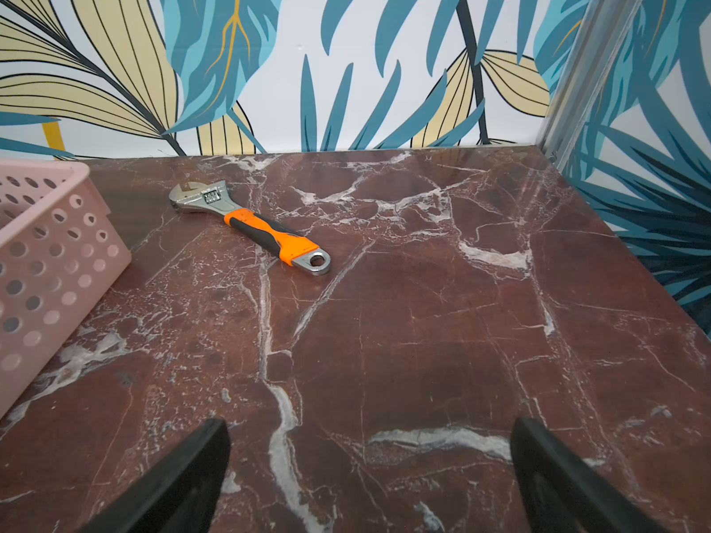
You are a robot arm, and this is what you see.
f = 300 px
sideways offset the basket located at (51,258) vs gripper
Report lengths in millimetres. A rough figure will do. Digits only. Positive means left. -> 207
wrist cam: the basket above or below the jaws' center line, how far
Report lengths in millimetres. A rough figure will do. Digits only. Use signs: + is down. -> -3
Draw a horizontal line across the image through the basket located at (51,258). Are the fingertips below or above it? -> below
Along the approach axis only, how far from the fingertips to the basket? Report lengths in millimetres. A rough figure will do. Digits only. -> 111
